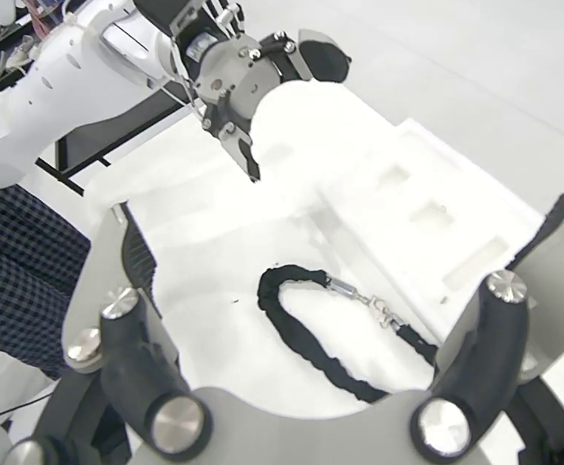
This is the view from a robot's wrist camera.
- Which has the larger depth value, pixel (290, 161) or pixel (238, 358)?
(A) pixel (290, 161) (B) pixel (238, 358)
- (A)
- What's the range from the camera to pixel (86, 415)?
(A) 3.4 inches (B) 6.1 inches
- (A)
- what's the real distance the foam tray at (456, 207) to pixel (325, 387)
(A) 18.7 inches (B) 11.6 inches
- (B)
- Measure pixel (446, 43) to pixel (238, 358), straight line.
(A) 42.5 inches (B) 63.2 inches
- (B)
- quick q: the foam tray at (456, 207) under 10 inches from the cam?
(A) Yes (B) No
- (B)
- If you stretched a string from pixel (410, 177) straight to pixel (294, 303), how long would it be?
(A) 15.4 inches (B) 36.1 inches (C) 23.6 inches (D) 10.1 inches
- (D)
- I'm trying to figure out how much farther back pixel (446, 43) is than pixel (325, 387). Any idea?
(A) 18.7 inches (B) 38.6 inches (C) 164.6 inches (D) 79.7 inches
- (B)
